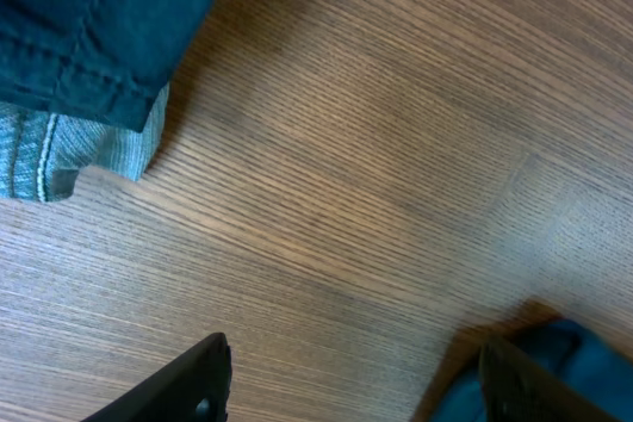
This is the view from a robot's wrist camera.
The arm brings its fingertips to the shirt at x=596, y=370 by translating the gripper 13.7 cm to the right, 10.4 cm down and 8.8 cm forward.
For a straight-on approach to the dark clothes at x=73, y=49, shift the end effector 6.7 cm to the left and 6.8 cm up.
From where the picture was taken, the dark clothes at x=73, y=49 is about 9.1 cm away.
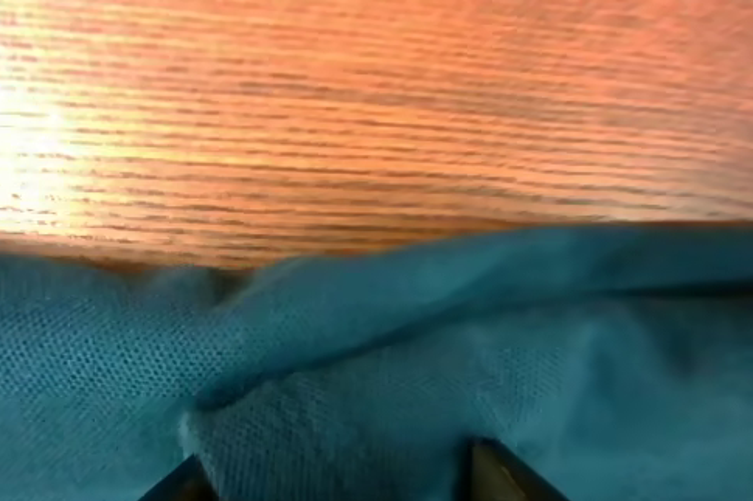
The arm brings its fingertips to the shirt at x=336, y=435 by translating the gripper 0.5 cm to the left, 0.9 cm up and 0.2 cm back.
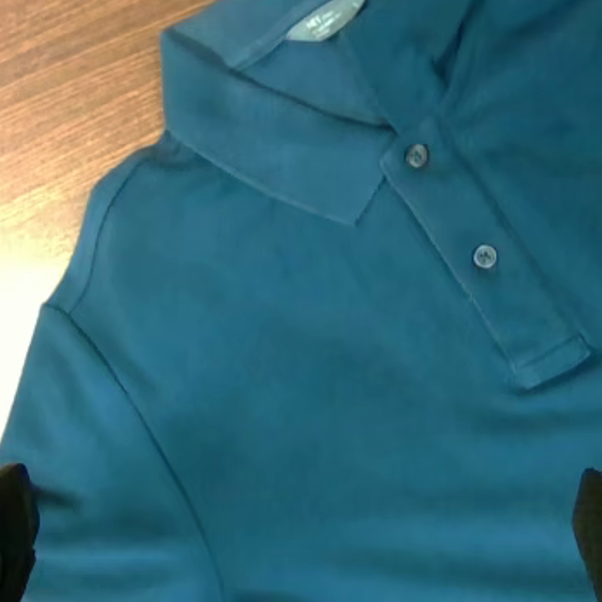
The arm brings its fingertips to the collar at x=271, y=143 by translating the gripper 2.6 cm to the left, 1.7 cm up and 23.3 cm forward.
